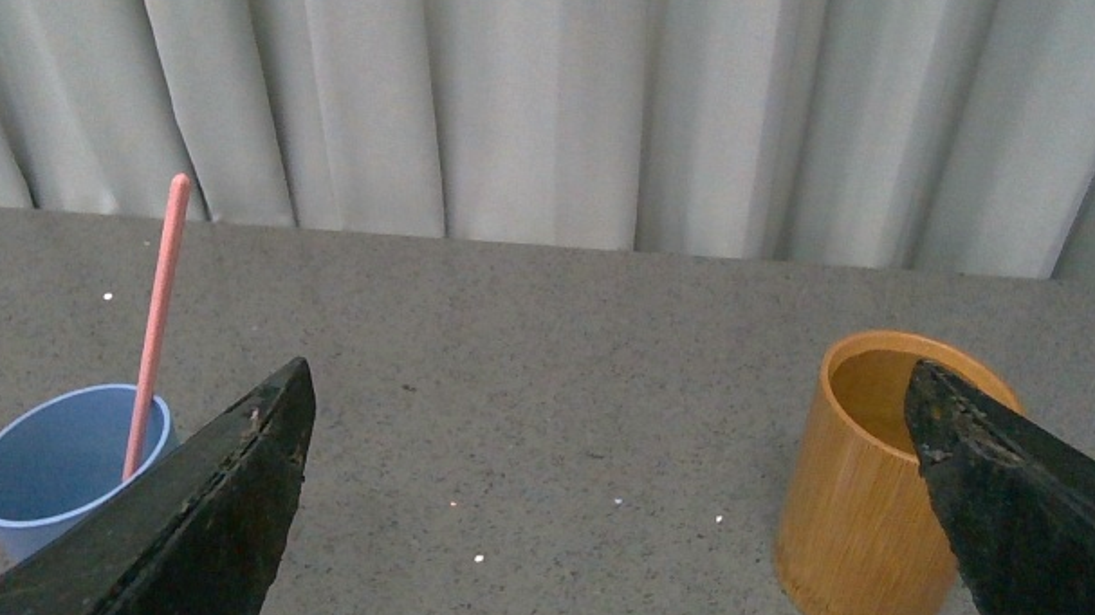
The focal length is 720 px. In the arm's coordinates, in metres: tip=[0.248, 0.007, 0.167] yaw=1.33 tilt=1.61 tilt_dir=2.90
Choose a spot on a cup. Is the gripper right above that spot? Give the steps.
Cup: pixel (58, 464)
Going straight down, the gripper lands: below the image
Error right in the image ≈ -0.247 m
Error up in the image ≈ 0.171 m
Image right, in the arm's axes = (cos(yaw), sin(yaw)) = (cos(1.33), sin(1.33)) = (0.238, 0.971)
Image up, in the arm's axes = (-sin(yaw), cos(yaw)) = (-0.971, 0.238)
Move = error right * image right + error up * image up = -0.247 * (0.238, 0.971) + 0.171 * (-0.971, 0.238) = (-0.225, -0.199) m
New position = tip + move = (0.248, 0.007) + (-0.225, -0.199) = (0.023, -0.192) m
Distance to move = sqrt((-0.225)^2 + (-0.199)^2) = 0.300 m
Lined up (within 0.02 m)? 0.300 >= 0.02, so no
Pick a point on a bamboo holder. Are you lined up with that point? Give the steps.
Bamboo holder: pixel (877, 487)
Going straight down, the gripper lands: below the image
Error right in the image ≈ 0.125 m
Error up in the image ≈ 0.128 m
Image right, in the arm's axes = (cos(yaw), sin(yaw)) = (cos(1.33), sin(1.33)) = (0.238, 0.971)
Image up, in the arm's axes = (-sin(yaw), cos(yaw)) = (-0.971, 0.238)
Move = error right * image right + error up * image up = 0.125 * (0.238, 0.971) + 0.128 * (-0.971, 0.238) = (-0.095, 0.152) m
New position = tip + move = (0.248, 0.007) + (-0.095, 0.152) = (0.153, 0.159) m
Distance to move = sqrt((-0.095)^2 + 0.152^2) = 0.179 m
Lined up (within 0.02 m)? 0.179 >= 0.02, so no
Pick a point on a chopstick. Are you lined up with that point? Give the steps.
Chopstick: pixel (154, 318)
Going straight down, the gripper lands: below the image
Error right in the image ≈ -0.190 m
Error up in the image ≈ 0.192 m
Image right, in the arm's axes = (cos(yaw), sin(yaw)) = (cos(1.33), sin(1.33)) = (0.238, 0.971)
Image up, in the arm's axes = (-sin(yaw), cos(yaw)) = (-0.971, 0.238)
Move = error right * image right + error up * image up = -0.190 * (0.238, 0.971) + 0.192 * (-0.971, 0.238) = (-0.232, -0.139) m
New position = tip + move = (0.248, 0.007) + (-0.232, -0.139) = (0.016, -0.132) m
Distance to move = sqrt((-0.232)^2 + (-0.139)^2) = 0.270 m
Lined up (within 0.02 m)? 0.270 >= 0.02, so no
